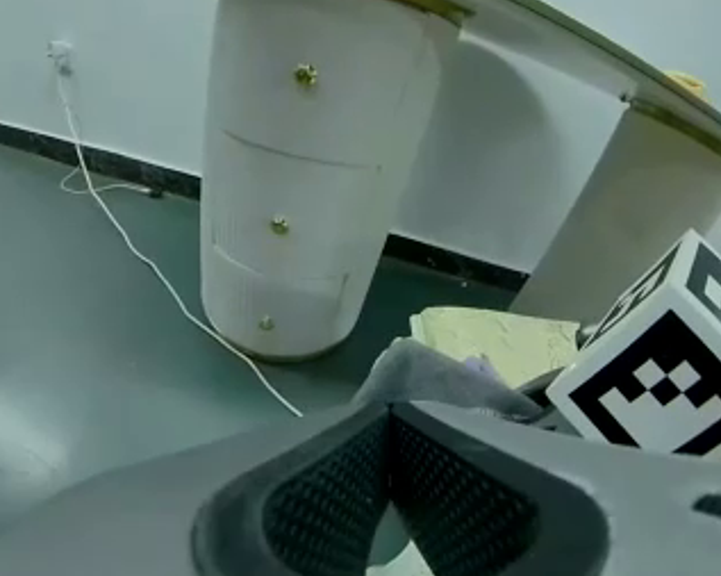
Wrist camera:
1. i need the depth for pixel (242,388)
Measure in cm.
70.1 centimetres
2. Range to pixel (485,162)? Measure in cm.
93.4 centimetres
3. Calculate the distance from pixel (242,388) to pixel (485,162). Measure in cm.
87.7 centimetres
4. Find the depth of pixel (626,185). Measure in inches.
21.2 inches
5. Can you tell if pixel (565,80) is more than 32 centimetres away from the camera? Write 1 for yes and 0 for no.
1
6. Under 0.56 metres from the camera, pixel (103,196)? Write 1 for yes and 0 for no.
0
